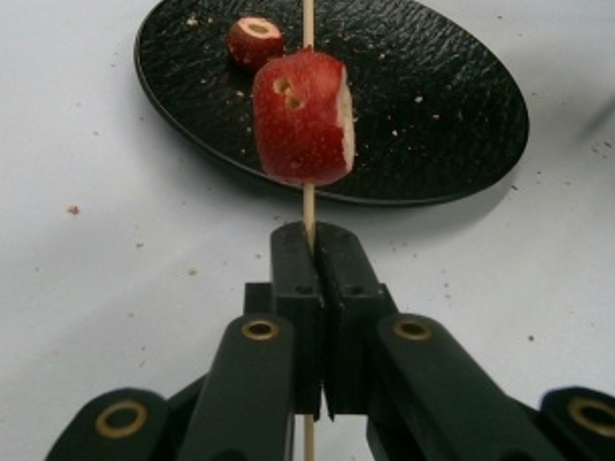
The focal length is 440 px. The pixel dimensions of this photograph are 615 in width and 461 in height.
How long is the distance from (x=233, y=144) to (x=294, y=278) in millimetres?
115

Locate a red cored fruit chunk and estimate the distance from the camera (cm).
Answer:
[302,118], 7.9 cm

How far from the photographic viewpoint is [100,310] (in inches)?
5.79

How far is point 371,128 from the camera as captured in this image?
22.8 cm

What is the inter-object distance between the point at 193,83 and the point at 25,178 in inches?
3.50

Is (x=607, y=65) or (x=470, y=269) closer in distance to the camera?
(x=470, y=269)

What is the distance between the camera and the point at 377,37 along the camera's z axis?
286 mm

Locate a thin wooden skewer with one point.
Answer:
(306,199)

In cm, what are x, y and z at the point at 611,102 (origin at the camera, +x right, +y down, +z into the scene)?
(20.5, -8.7, 31.8)

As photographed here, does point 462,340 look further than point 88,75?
No

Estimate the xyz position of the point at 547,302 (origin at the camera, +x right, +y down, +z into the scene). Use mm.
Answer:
(100, 30, 193)

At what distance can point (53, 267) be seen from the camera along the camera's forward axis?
15.3cm

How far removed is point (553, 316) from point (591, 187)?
101 mm

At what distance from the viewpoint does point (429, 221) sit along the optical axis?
209 millimetres

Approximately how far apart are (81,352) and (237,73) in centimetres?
16.1

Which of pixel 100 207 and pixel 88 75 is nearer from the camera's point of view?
pixel 100 207

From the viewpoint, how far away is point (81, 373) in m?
0.133

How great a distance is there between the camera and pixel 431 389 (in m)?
0.058

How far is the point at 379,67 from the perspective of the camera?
0.880 ft
